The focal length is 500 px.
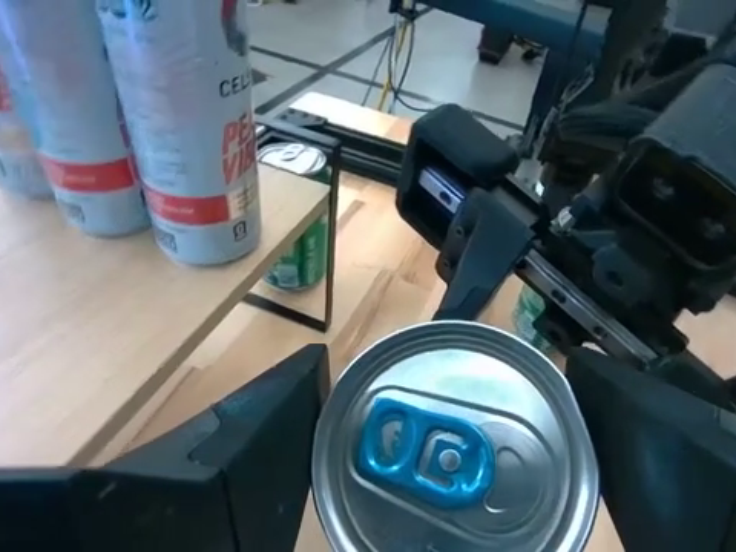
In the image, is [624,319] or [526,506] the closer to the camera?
[526,506]

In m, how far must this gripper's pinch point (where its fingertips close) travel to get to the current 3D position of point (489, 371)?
0.016

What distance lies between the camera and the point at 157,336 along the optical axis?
0.241 meters

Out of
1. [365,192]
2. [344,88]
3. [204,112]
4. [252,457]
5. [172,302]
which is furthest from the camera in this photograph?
[344,88]

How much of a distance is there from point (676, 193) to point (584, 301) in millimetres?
52

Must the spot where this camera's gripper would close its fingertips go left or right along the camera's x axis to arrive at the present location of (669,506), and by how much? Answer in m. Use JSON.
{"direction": "right", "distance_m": 0.026}

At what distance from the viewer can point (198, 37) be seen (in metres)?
0.199

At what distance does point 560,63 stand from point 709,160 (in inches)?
30.74

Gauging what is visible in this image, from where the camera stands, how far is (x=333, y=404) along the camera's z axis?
0.306ft

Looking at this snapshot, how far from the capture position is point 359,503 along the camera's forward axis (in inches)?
3.42

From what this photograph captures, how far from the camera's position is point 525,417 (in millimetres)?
89

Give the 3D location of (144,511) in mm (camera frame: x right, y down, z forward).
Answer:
(-20, 21, 46)

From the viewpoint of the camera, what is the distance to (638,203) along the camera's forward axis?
15.9 cm

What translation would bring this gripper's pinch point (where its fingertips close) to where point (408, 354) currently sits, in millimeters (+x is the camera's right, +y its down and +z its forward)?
(-10, -5, -12)

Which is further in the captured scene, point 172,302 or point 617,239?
point 172,302

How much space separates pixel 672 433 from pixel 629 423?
0.011 m

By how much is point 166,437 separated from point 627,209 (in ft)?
0.516

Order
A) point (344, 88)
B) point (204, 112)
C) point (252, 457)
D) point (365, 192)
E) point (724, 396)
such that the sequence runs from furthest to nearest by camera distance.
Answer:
point (344, 88), point (365, 192), point (204, 112), point (724, 396), point (252, 457)

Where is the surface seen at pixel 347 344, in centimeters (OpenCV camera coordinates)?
(-1.7, 5.9, 43.4)

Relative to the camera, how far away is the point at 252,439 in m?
0.068

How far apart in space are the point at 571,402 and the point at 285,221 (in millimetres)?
250

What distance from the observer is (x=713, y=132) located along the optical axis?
13.4cm

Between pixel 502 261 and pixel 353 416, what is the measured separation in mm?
97

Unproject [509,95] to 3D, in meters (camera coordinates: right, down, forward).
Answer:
(0.859, -1.089, 2.950)

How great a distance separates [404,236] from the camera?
0.548 m

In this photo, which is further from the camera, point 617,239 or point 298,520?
point 617,239

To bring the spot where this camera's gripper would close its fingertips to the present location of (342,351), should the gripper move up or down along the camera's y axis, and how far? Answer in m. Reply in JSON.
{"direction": "down", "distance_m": 0.045}
